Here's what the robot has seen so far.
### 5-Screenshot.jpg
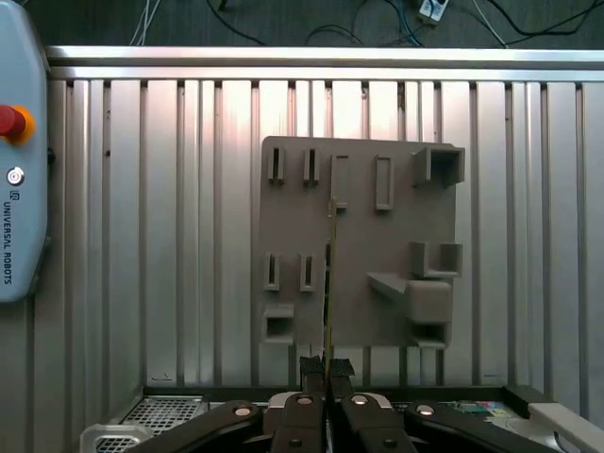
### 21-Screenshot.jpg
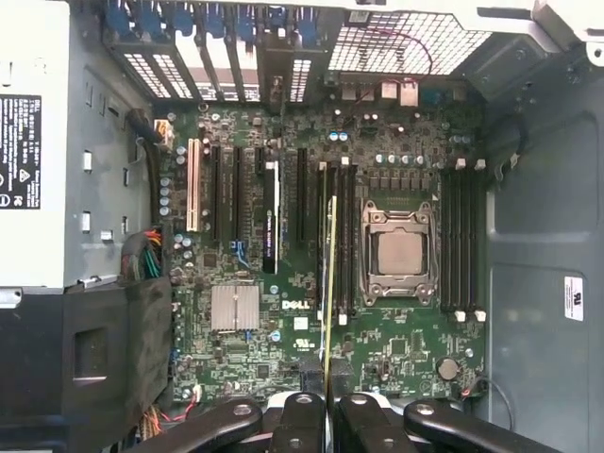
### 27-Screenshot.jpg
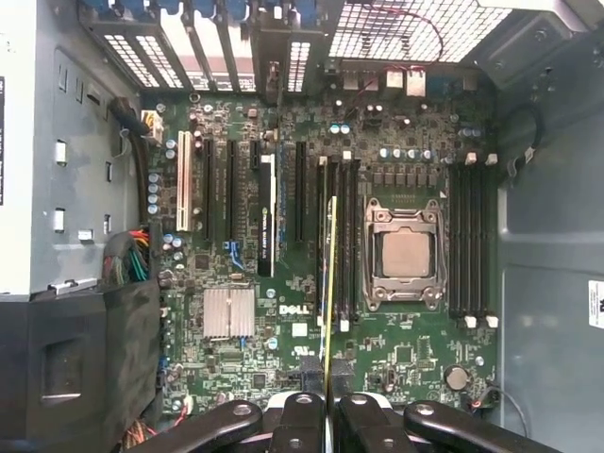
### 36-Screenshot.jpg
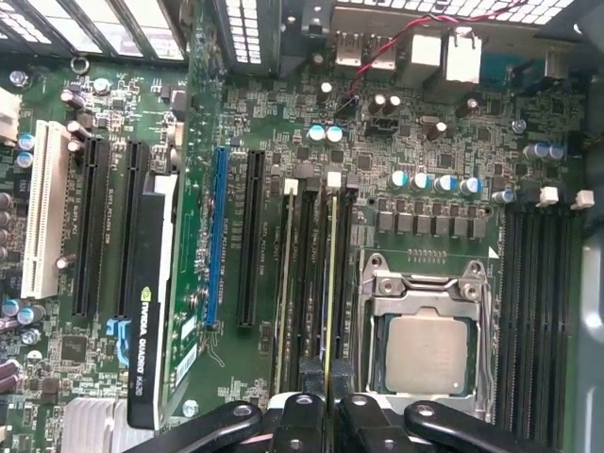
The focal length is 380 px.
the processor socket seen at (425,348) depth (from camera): 19.6 cm
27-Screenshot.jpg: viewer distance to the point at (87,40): 23.6 cm
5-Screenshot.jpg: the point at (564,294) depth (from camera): 40.4 cm
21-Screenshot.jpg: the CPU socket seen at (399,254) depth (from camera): 36.3 cm
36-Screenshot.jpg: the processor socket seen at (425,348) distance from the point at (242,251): 10.9 cm
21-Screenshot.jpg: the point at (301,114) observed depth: 36.7 cm
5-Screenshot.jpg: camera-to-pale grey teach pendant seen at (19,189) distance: 35.6 cm
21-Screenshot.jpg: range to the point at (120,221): 28.8 cm
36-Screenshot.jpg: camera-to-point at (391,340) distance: 19.6 cm
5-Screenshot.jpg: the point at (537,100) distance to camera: 40.7 cm
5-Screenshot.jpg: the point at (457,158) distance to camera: 36.0 cm
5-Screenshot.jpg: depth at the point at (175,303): 39.5 cm
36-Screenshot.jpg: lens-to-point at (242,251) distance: 19.5 cm
